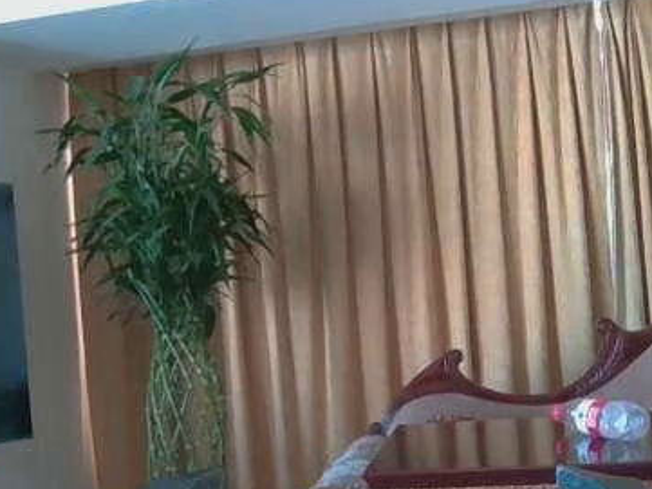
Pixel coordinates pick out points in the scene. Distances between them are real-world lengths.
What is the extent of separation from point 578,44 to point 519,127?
0.436 meters

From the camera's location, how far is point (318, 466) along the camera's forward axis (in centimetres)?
317.5

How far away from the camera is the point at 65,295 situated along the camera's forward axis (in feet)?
11.094

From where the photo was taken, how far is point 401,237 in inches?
127.77

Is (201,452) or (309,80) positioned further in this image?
(309,80)

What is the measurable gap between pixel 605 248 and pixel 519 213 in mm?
401

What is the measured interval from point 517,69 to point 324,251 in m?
1.185

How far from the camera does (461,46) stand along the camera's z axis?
3269 mm

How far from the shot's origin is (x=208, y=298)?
2648mm

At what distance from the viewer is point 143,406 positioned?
130.84 inches

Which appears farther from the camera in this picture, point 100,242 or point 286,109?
point 286,109

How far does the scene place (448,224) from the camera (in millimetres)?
3202

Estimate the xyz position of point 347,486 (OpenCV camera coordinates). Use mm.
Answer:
(56, 628, 1791)

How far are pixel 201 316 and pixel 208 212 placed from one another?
1.321 ft

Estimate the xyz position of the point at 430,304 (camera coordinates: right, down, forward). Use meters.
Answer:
(0.474, 0.272, 3.193)

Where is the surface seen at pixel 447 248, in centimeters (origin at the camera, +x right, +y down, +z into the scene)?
(54.4, 2.0, 319.3)

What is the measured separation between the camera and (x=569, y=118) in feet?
10.265

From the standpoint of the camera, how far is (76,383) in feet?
11.065

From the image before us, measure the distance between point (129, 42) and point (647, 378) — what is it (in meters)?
2.455

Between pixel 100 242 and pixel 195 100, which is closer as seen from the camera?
pixel 100 242

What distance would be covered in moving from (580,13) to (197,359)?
2.212 meters
